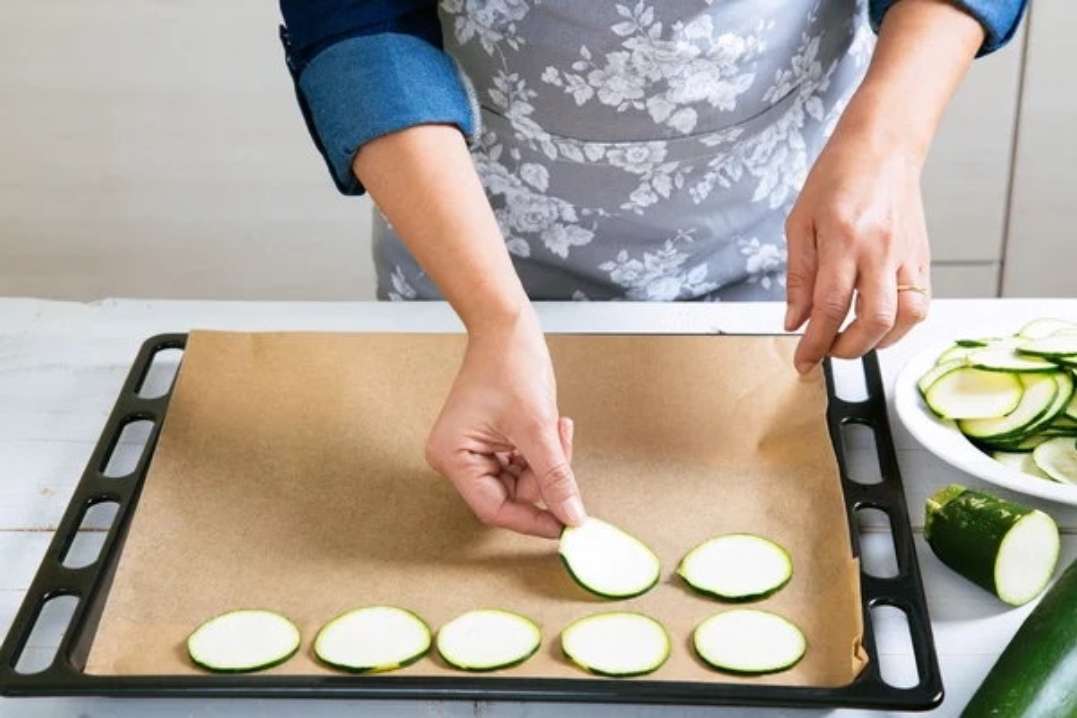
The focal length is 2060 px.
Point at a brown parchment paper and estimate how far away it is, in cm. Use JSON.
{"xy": [395, 532], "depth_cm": 114.8}
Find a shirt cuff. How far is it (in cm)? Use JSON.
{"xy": [381, 96], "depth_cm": 118.5}
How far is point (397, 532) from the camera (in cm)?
114.8
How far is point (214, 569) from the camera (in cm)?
112.0
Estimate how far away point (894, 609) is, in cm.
107.8
